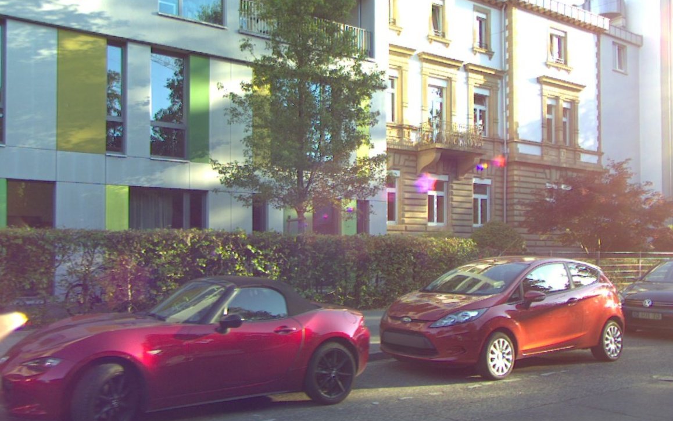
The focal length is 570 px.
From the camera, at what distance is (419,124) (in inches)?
930

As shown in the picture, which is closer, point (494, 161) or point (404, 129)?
point (404, 129)

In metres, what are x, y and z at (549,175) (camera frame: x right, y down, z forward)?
(9.73, -1.52, 28.39)

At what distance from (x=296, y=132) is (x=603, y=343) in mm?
8500

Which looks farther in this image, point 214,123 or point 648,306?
point 214,123

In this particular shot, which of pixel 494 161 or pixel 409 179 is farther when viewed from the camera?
pixel 494 161

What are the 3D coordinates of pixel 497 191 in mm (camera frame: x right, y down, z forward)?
(7008, -798, 26819)

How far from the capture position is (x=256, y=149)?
676 inches

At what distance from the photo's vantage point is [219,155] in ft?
53.9

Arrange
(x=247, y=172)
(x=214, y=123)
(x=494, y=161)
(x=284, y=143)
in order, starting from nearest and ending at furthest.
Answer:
(x=284, y=143) → (x=247, y=172) → (x=214, y=123) → (x=494, y=161)

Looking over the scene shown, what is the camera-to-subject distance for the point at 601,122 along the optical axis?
31.4 m

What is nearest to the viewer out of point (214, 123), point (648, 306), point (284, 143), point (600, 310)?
point (600, 310)

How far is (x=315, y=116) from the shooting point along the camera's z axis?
15.2 metres

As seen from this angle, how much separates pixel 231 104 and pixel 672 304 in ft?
33.1

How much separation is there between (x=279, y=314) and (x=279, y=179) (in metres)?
9.38

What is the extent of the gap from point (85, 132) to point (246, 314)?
10704 millimetres

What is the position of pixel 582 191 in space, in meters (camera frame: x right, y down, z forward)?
(8.33, -0.59, 21.20)

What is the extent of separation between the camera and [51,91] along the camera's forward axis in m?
13.6

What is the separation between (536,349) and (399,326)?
2.44 m

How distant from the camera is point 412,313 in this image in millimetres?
7269

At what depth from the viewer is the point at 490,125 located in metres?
26.6

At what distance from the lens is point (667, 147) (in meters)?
32.1

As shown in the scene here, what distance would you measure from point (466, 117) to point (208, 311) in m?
20.7
